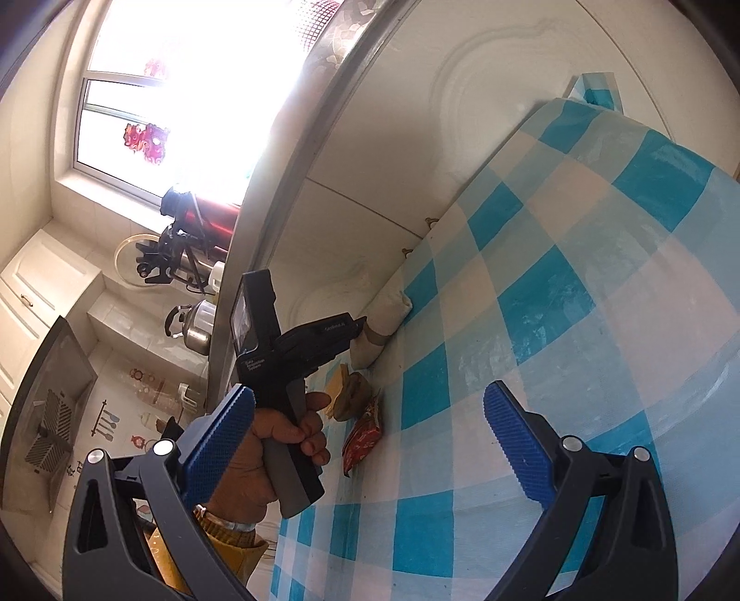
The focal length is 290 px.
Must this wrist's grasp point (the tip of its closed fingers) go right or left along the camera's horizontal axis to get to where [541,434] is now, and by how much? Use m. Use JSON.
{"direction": "right", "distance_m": 0.051}

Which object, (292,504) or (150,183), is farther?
(150,183)

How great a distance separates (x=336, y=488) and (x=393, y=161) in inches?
14.15

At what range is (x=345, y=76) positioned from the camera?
8.34 inches

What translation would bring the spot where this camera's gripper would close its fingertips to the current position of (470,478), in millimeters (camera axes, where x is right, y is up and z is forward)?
(53, -58, 0)

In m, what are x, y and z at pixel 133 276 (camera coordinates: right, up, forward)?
(-1.086, 0.136, 0.957)

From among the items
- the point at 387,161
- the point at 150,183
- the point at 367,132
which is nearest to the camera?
the point at 367,132

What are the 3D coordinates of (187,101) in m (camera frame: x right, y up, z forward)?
(-0.690, 0.769, 0.684)

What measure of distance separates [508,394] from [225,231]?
871mm

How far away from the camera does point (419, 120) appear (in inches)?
9.87

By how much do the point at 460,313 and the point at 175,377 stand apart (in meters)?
1.371

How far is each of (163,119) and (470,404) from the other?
132.8cm

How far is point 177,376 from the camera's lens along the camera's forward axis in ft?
3.532

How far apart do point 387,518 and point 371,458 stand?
66mm

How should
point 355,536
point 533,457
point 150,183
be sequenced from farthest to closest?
point 150,183
point 355,536
point 533,457

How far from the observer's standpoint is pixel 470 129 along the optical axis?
9.89 inches

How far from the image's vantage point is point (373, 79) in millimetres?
221

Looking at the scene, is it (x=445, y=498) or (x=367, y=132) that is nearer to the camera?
(x=445, y=498)

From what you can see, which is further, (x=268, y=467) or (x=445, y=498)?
(x=268, y=467)

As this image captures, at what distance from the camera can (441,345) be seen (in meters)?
0.218

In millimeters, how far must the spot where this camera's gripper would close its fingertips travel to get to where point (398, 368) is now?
136

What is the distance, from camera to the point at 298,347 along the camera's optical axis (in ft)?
0.733

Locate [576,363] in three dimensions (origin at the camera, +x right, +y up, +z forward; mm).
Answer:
(96, -27, 106)

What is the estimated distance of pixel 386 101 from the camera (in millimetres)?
238

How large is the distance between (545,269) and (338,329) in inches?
7.02

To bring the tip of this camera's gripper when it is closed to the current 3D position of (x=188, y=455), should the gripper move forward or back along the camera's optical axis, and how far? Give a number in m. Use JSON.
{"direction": "back", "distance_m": 0.067}

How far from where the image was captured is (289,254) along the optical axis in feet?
1.236
